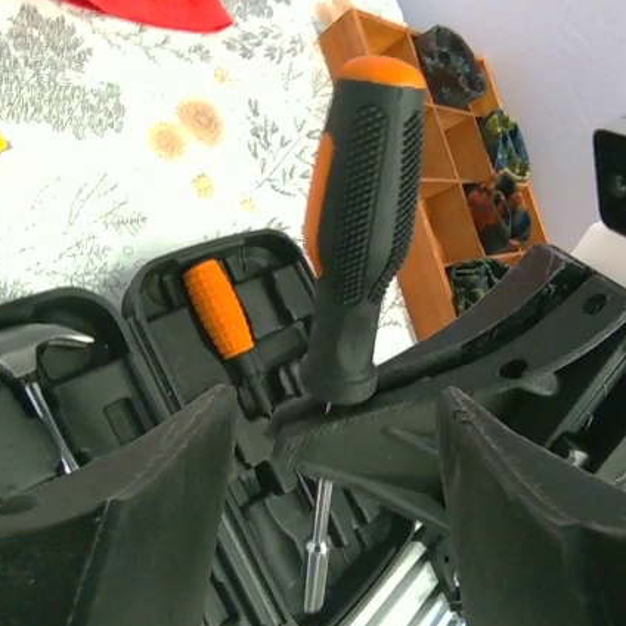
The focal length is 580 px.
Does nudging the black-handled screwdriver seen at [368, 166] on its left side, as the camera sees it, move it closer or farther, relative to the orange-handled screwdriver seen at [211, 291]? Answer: Farther
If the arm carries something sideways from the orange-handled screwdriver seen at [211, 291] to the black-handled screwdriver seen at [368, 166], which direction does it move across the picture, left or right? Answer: Right
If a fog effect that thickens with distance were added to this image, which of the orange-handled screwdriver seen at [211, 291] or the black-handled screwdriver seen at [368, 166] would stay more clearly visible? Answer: The black-handled screwdriver
